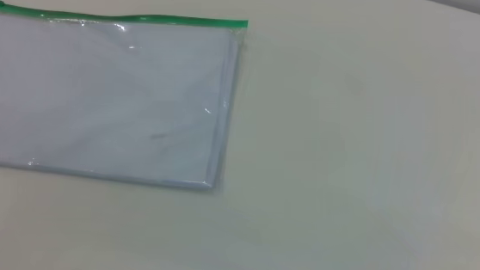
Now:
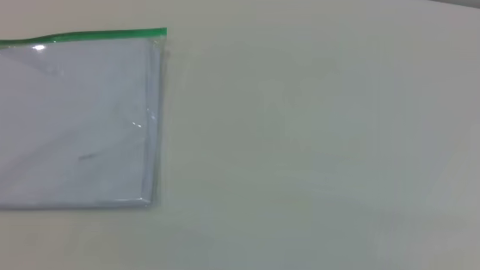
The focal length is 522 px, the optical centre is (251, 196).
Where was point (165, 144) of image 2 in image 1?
[233, 134]
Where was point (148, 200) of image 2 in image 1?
[210, 185]
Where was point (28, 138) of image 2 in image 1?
[105, 111]
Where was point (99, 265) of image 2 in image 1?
[157, 240]
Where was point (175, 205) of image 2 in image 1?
[235, 194]
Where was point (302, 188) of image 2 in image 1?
[362, 194]
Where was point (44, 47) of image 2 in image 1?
[128, 26]
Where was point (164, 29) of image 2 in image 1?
[246, 22]
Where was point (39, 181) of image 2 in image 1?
[110, 153]
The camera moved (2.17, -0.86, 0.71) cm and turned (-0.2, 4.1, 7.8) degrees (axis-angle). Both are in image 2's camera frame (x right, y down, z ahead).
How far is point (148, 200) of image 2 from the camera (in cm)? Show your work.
Same point in image 1: (210, 185)
Lens distortion: small
With the camera's turn undone = (210, 185) rotated by (0.2, -4.1, -7.8) degrees = (171, 191)
Disparity in x = 171 − 148 = 23 px
Pixels from centre = 171 − 251 = -80 px
Depth = (focal length × move right − pixels from centre × move ahead) / disparity = (522 × 2.17 − (-80) × 0.71) / 23 = (1132.74 − (-56.8)) / 23 = 1189.54 / 23 = 51.7 cm
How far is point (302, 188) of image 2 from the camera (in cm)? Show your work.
Same point in image 1: (362, 194)
Lens distortion: small
With the camera's turn undone = (362, 194) rotated by (0.2, -4.1, -7.8) degrees = (322, 180)
Disparity in x = 322 − 302 = 20 px
Pixels from centre = 322 − 251 = 71 px
Depth = (focal length × move right − pixels from centre × move ahead) / disparity = (522 × 2.17 − 71 × 0.71) / 20 = (1132.74 − 50.41) / 20 = 1082.33 / 20 = 54.1 cm
